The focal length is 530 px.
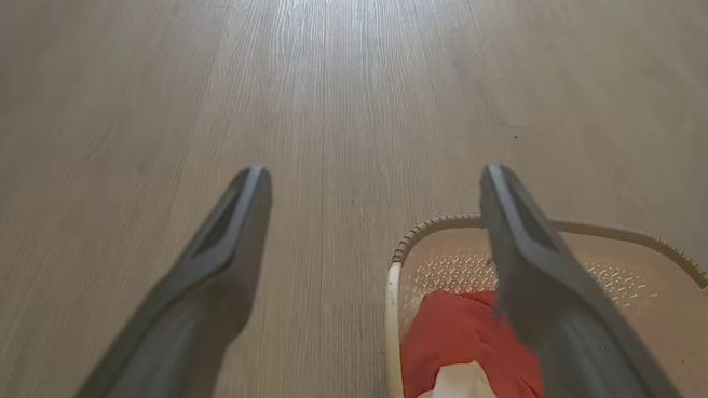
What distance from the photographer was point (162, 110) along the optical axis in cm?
79.5

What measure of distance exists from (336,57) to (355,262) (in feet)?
1.365

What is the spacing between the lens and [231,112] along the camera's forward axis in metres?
0.801

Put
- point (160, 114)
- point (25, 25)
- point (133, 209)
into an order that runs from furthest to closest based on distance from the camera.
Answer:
1. point (25, 25)
2. point (160, 114)
3. point (133, 209)

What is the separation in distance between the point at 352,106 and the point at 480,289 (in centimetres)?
38.6

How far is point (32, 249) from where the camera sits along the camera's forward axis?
635 mm

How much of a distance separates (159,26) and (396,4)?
45.8 centimetres

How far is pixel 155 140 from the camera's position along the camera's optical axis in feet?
2.471

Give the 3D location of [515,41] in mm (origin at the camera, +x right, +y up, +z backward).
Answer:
(313, 306, -983)

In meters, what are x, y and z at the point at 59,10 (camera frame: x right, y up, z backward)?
(-0.533, 0.341, -0.943)

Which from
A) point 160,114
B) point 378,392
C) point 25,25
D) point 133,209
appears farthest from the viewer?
point 25,25

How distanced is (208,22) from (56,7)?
0.275 m

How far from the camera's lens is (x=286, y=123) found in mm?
793

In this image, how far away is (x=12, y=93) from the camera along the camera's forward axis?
0.796 meters

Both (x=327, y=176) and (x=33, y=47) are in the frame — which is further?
(x=33, y=47)

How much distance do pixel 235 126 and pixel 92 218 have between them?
222 mm

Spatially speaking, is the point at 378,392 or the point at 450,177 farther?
the point at 450,177

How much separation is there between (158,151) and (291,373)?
1.196 ft

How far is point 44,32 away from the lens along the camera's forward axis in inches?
35.36

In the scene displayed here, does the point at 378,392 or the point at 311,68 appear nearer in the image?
the point at 378,392

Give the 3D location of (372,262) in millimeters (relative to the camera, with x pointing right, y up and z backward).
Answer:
(22, -74, -645)

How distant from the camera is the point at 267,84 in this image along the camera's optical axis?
847mm

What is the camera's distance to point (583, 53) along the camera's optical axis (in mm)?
976
